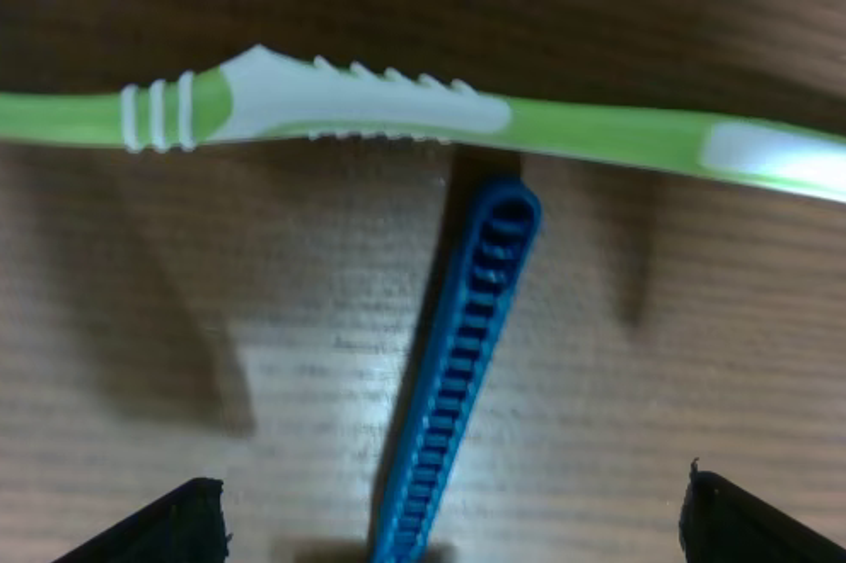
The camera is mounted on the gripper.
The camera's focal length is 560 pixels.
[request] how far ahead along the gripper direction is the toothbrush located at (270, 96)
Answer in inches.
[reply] 0.3 in
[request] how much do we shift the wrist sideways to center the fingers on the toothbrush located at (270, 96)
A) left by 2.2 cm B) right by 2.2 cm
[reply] A
